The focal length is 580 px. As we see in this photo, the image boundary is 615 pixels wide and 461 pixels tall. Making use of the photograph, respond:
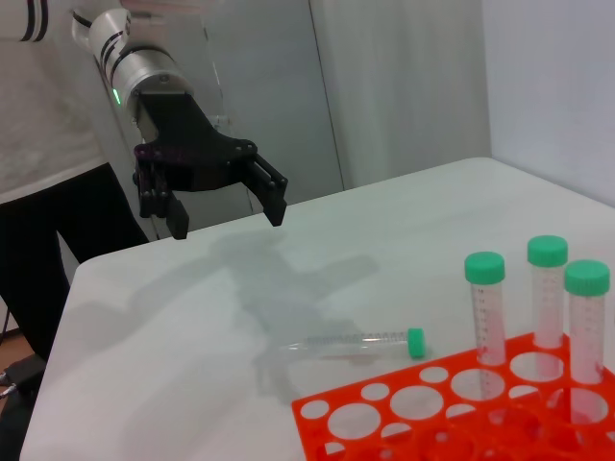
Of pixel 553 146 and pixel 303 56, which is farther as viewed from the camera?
pixel 303 56

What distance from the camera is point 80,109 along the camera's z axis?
1046mm

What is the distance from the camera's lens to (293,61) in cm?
175.1

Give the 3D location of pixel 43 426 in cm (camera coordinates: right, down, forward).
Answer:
(-21.4, 15.5, 46.6)

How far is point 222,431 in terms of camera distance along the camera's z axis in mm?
423

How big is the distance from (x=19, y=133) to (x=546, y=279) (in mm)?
905

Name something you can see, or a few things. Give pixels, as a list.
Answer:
- rack (379, 415)

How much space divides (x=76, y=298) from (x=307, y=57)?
1259 mm

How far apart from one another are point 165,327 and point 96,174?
0.607 metres

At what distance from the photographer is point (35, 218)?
1.034 metres

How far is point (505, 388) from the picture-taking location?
33.4 centimetres

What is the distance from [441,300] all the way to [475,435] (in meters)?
0.215

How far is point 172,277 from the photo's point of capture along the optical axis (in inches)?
26.81

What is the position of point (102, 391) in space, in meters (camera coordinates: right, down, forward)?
(-0.179, 0.135, 0.497)

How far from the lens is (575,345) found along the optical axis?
0.323 metres

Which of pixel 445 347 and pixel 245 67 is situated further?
pixel 245 67

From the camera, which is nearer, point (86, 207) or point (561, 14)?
point (561, 14)

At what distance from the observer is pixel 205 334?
1.803ft
